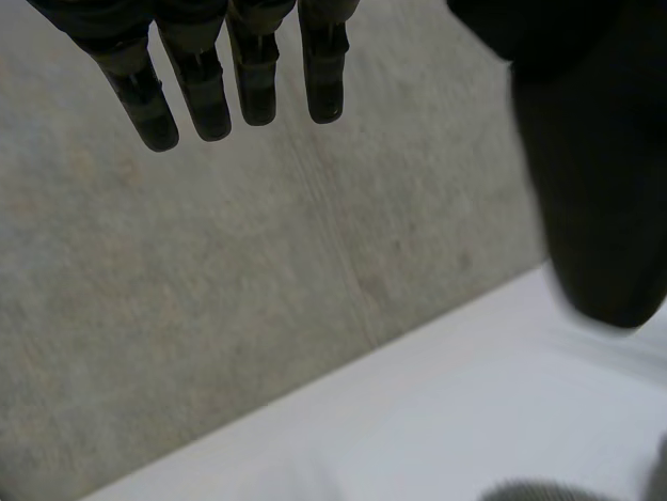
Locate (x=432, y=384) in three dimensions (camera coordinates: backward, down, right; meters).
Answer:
(-0.539, 0.173, 0.129)

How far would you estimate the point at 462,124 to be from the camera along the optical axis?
0.747 m

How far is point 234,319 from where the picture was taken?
648mm

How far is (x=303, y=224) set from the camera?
672 mm

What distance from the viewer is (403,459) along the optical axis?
1.378 ft

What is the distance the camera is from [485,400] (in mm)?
463

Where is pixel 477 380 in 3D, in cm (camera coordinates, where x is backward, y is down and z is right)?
(-50.7, 15.9, 17.6)

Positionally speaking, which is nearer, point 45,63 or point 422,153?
point 45,63

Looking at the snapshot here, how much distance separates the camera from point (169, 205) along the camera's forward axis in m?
0.614

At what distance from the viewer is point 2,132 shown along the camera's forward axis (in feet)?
1.804

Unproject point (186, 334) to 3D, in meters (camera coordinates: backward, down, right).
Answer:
(-0.629, 0.127, -0.221)

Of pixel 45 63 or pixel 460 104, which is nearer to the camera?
pixel 45 63

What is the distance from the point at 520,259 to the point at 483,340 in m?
0.262

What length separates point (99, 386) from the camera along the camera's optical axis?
598 mm

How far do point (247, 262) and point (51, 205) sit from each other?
275 mm

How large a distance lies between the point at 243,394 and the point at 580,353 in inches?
18.69

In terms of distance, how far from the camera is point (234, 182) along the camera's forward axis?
639 mm

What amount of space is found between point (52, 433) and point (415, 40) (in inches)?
32.55

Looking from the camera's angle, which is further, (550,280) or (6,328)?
(550,280)

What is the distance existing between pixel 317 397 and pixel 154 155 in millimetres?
428

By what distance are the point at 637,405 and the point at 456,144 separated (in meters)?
0.501
